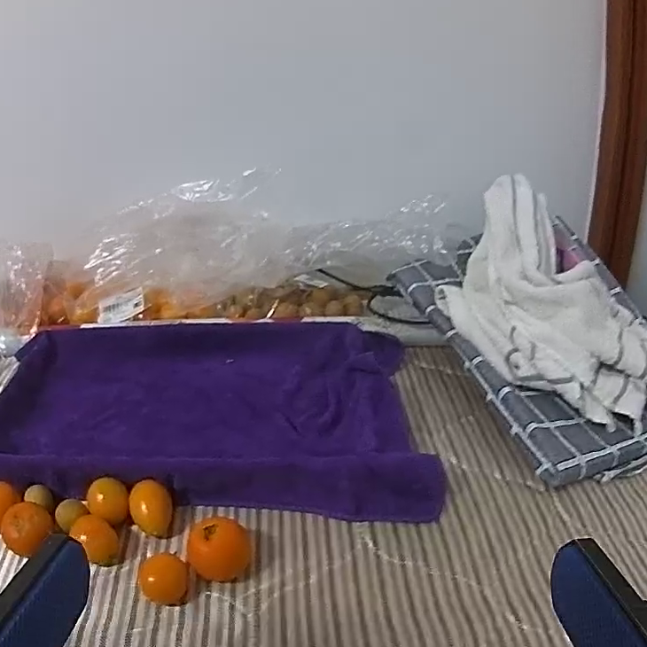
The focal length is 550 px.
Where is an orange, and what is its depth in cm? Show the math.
Pixel: (218, 541)
Opposite edges: (186, 548), (251, 548)
Apparent size = 251 - 186 = 65 px
Real size ≈ 4.0 cm
Distance from the camera = focal length · real size / apparent size = 550 · 4.0 / 65 = 33.8 cm
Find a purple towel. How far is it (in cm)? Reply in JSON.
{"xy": [232, 414], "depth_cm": 46.8}
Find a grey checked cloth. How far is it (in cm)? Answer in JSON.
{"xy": [567, 450], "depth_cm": 39.1}
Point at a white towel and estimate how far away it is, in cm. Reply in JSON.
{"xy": [553, 330], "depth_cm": 43.8}
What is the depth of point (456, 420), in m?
0.47
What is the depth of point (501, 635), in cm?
29.1
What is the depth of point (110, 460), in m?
0.37
